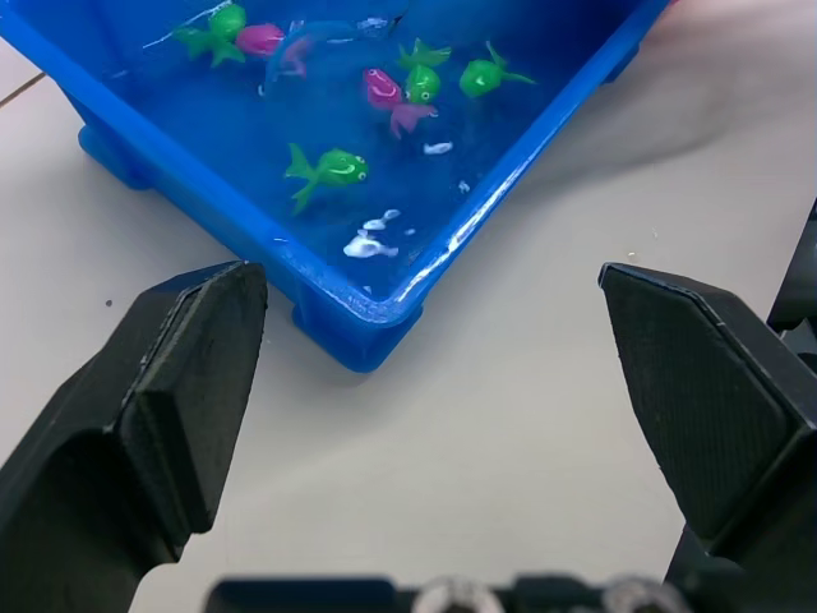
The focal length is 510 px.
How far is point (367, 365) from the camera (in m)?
0.21
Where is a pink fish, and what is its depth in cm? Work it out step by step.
Position in the image: (383, 90)
Edges: (374, 69), (416, 125)
Size in pixels = sqrt((416 - 374)**2 + (125 - 69)**2) = 70 px
Real size ~ 3.6 cm
Depth = focal length * real size / size in pixels = 510 * 3.6 / 70 = 26.2 cm
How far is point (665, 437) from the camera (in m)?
0.08
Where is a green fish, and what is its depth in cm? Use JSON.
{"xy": [329, 166], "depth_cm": 23.0}
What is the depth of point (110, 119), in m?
0.17
